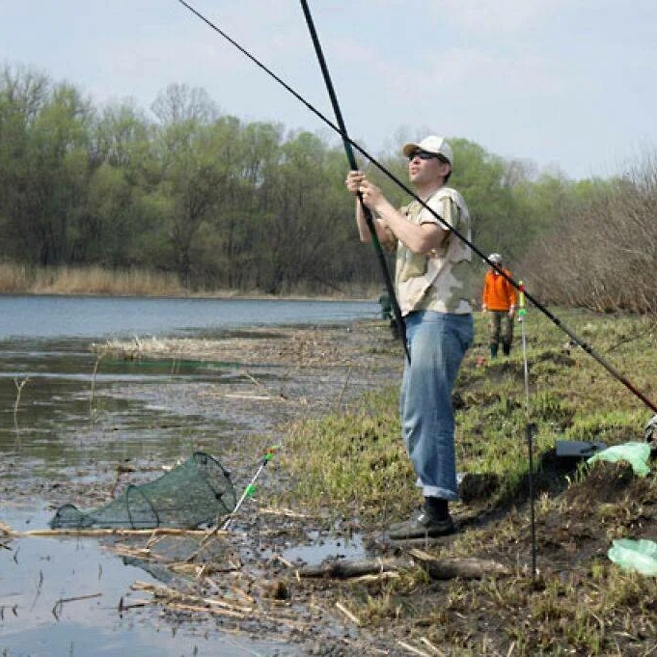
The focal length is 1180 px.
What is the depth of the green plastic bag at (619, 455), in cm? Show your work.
Edge pixels: (589, 458), (650, 473)
True span ~ 35.4 cm
Apparent span = sqrt((650 - 589)**2 + (473 - 458)**2) = 63 px
Distance = focal length * true span / apparent span = 1180 * 35.4 / 63 = 663.0 cm
